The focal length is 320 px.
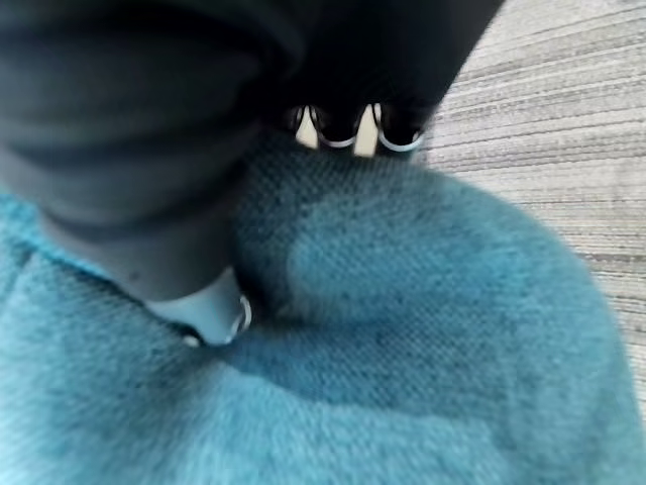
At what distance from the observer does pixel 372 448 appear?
0.077 meters

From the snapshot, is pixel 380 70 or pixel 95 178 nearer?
pixel 95 178

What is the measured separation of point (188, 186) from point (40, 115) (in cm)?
2.2

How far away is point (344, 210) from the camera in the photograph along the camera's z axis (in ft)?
0.271

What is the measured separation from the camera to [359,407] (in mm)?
81

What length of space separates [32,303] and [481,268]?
110 mm

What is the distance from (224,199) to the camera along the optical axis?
66mm

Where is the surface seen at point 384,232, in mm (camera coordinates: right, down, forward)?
(20, -7, 83)

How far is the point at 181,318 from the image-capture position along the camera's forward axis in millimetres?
80

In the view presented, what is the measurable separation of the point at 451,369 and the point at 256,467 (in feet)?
0.178

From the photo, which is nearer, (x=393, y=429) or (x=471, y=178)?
(x=393, y=429)

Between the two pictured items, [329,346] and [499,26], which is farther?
[499,26]

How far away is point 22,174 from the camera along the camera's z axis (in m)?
0.049

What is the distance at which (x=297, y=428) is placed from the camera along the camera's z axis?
0.080 metres

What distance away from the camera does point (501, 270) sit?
85 mm

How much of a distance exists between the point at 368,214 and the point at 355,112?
1.98 inches

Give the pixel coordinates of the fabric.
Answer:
(404, 333)

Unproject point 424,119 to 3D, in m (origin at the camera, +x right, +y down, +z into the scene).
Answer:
(0.037, -0.044, 0.103)
